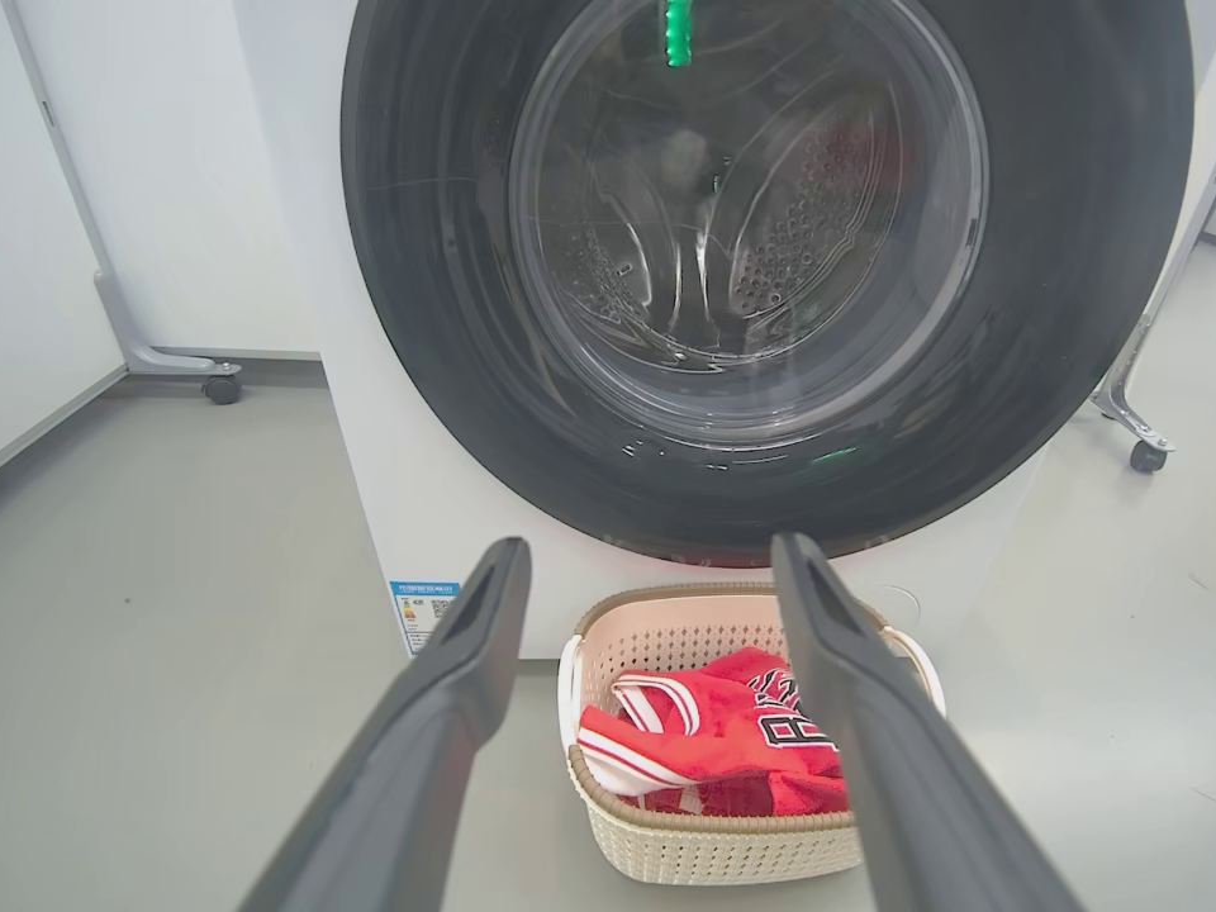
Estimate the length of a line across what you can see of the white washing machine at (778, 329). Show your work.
Actual size ≈ 50.8 cm
Edge pixels: (319, 329), (1129, 329)
Size in pixels = 1129 - 319 = 810 px
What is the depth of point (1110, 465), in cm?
103.9
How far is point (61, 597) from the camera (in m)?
0.671
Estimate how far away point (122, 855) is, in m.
0.460
